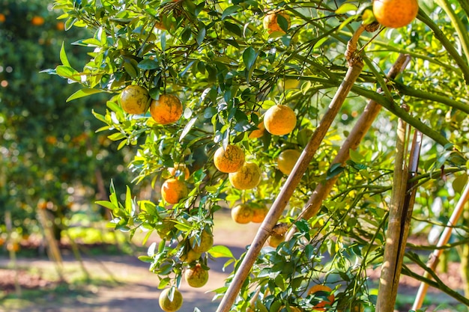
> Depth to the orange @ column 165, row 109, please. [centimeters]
167.8 cm
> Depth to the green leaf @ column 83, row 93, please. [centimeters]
167.5 cm
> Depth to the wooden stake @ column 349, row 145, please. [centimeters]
203.9 cm
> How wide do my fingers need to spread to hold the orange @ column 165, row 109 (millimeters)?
68 mm
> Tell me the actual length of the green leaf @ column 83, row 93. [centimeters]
7.5 cm
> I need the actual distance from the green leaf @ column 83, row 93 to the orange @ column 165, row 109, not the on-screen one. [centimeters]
17.4 cm
